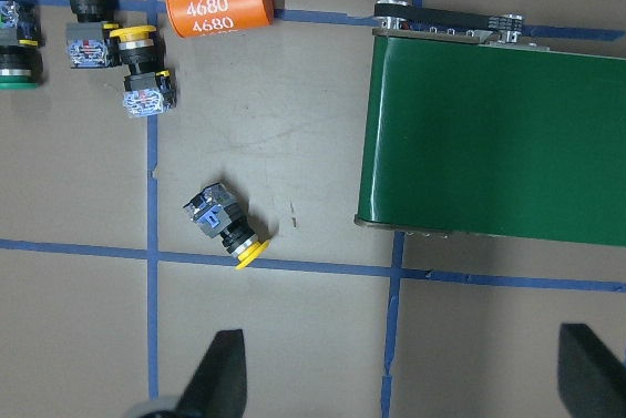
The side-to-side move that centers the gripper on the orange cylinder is 13.1 centimetres left.
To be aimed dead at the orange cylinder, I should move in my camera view up.
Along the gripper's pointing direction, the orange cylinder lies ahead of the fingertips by 27.8 centimetres.
